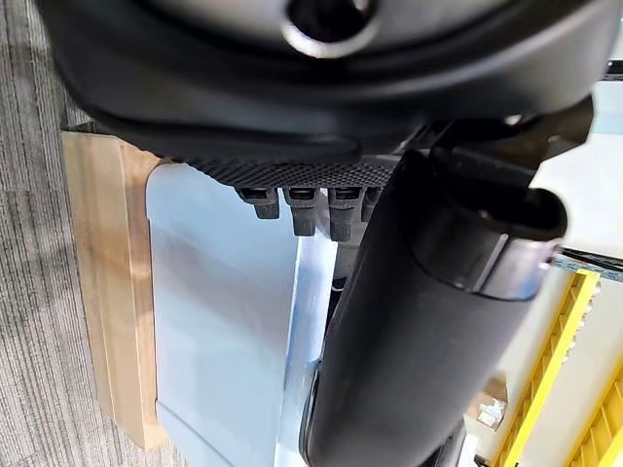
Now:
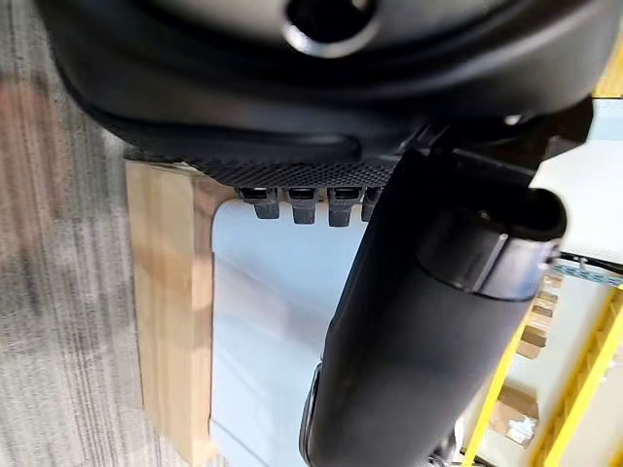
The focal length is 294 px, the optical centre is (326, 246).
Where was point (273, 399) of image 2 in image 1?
[216, 372]
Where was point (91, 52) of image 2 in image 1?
on the gripper
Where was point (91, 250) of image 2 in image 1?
[28, 227]
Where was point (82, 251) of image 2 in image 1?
[19, 228]
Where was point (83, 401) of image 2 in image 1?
[29, 389]
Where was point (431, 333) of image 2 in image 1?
on the gripper
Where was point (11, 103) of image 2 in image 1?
out of view
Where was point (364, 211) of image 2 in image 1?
on the gripper
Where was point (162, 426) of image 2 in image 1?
[114, 413]
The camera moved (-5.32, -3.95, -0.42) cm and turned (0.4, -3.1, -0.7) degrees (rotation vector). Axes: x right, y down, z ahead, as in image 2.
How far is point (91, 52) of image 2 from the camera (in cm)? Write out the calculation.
Same point in image 1: it moves with the camera, so can't triangulate
Depth by eye ≈ 4.3 cm
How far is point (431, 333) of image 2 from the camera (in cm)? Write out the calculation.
Same point in image 1: it moves with the camera, so can't triangulate
Depth by eye ≈ 6.5 cm
